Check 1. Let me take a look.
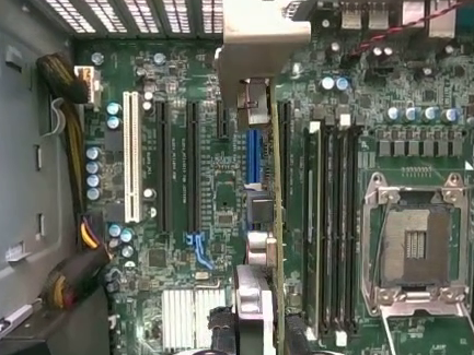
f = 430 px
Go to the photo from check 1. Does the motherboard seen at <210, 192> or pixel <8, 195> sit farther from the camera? motherboard seen at <210, 192>
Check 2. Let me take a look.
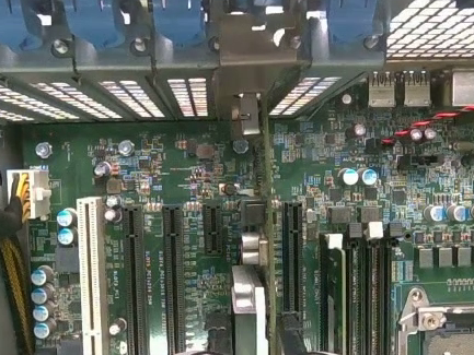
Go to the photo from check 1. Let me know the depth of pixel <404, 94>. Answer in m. 0.303
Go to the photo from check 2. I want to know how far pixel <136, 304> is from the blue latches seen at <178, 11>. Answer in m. 0.162
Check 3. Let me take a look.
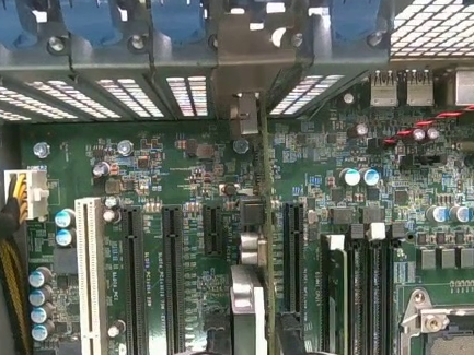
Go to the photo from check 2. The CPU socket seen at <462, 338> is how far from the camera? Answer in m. 0.227
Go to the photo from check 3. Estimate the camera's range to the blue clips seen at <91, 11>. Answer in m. 0.096
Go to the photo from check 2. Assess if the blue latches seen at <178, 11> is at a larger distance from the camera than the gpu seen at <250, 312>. no
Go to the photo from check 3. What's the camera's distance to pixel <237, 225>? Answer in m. 0.220
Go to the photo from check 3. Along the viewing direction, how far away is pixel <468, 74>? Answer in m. 0.198
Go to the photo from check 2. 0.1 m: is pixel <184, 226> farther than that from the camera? yes
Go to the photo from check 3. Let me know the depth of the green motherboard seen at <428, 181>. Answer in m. 0.225
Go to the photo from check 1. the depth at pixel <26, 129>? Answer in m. 0.222
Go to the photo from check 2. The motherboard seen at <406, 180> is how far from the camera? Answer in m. 0.228
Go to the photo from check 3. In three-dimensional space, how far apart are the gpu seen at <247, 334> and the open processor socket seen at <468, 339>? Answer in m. 0.149
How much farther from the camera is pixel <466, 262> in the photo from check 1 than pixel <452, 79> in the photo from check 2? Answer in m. 0.106
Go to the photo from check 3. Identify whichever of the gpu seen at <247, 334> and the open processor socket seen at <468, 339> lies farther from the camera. open processor socket
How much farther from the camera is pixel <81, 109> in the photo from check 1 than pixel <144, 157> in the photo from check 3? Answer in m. 0.069
